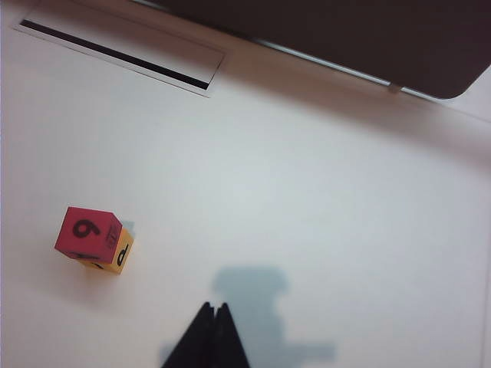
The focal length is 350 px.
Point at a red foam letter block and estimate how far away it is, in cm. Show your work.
Location: (89, 233)
Edges: (82, 258), (96, 210)
Apparent size = √((96 − 82)² + (258 − 210)²) = 50 px
Physical size ≈ 5.7 cm
Depth = focal length × physical size ÷ apparent size = 350 × 5.7 ÷ 50 = 39.9 cm
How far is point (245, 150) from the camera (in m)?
0.579
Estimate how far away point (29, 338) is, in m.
0.436
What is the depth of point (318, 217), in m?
0.539
